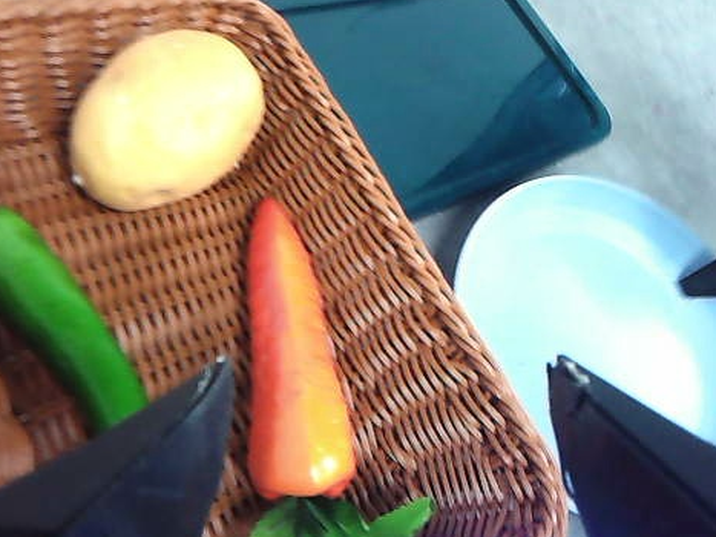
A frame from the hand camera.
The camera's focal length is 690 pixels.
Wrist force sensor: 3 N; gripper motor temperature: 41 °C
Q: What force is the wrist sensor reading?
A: The wrist force sensor is reading 3 N.
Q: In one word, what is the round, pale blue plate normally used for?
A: Serving
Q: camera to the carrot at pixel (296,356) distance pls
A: Roughly 282 mm.
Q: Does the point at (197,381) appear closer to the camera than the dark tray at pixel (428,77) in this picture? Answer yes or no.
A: Yes
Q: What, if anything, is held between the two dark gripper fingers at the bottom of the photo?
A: Nothing, it's empty
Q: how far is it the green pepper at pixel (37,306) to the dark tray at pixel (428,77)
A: My estimate is 291 mm.
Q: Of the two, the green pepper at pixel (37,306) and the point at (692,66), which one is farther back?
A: My answer is the point at (692,66).
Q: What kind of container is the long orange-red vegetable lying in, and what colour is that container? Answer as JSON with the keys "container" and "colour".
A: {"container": "woven basket", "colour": "brown"}
